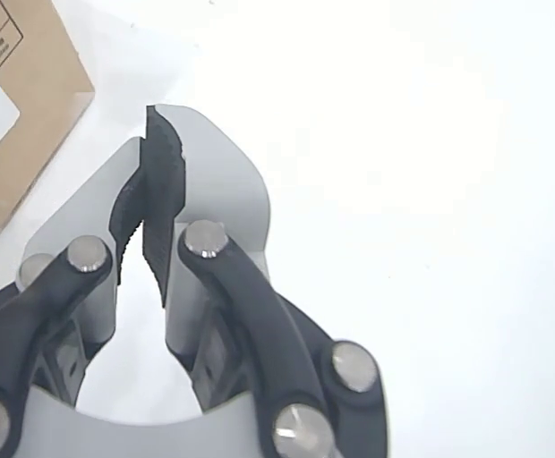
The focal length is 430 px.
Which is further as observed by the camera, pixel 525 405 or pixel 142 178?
pixel 525 405

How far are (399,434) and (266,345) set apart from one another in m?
0.229

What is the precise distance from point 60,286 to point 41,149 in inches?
8.25

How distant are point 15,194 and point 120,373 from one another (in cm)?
12.7

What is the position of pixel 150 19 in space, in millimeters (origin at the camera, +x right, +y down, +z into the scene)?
(-94, -156, 297)

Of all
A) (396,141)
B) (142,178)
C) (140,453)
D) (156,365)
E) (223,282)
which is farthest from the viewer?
(396,141)

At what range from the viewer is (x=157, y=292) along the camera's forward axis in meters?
0.267

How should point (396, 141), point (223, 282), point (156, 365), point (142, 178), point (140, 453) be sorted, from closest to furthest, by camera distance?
point (140, 453), point (223, 282), point (142, 178), point (156, 365), point (396, 141)

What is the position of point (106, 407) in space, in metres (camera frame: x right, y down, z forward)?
(-0.099, 0.105, 0.251)

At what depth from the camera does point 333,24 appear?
1.041 feet

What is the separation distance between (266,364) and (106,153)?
0.240 m

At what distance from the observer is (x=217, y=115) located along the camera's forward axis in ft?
0.960

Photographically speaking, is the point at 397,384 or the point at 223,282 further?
the point at 397,384

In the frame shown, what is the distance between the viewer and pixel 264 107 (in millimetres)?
298

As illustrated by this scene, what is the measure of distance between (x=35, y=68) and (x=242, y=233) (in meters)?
0.173

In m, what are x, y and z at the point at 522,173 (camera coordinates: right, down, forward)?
(0.151, -0.035, 0.315)

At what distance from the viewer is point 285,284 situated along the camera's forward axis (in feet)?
0.918

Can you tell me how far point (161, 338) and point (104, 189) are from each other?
183mm

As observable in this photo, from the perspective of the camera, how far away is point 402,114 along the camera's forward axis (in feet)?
1.022

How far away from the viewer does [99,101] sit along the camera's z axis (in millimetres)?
279

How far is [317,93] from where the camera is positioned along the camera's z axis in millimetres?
306

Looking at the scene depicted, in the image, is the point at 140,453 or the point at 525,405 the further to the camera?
the point at 525,405

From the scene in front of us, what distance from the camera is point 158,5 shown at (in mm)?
301
